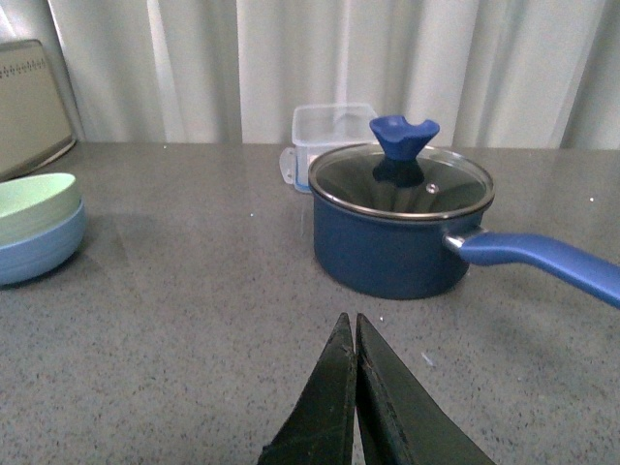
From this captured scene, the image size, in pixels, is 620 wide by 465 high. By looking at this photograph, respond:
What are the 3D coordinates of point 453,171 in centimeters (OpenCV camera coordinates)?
(13.5, -6.1, 36.2)

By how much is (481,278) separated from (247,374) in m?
0.238

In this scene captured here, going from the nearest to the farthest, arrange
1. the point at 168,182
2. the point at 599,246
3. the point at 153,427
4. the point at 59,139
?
the point at 153,427 < the point at 599,246 < the point at 168,182 < the point at 59,139

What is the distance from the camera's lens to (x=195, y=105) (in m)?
0.702

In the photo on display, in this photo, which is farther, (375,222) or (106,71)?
(106,71)

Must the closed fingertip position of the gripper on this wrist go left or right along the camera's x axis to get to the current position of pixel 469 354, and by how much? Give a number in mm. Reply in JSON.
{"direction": "right", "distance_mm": 113}

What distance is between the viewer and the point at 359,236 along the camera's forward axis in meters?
0.318

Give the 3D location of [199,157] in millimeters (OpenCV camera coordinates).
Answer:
(-193, -139, 669)

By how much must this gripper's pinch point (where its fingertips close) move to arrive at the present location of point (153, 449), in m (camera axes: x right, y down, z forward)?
(-0.102, 0.106, 0.130)

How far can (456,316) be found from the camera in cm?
32.7

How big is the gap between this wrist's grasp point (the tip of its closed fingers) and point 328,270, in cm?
27.0

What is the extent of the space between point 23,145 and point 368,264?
0.594m

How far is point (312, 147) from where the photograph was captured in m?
0.510

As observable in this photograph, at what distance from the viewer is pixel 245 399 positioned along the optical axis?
25.8cm

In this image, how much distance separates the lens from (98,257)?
1.334ft

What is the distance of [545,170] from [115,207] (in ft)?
2.141

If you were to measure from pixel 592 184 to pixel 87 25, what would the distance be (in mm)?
840

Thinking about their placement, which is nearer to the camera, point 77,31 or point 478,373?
point 478,373

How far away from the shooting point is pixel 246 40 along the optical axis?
2.076ft

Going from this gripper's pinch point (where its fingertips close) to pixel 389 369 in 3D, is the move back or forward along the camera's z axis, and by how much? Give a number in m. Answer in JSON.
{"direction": "back", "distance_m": 0.023}

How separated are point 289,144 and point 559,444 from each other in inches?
23.79

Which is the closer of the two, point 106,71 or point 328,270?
point 328,270

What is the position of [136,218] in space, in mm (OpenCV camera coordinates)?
(-218, -23, 482)

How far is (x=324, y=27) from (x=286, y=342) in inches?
21.29

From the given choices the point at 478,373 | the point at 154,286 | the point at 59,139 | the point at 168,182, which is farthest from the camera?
the point at 59,139

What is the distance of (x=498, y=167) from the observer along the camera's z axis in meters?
0.633

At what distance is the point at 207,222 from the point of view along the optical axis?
1.551 ft
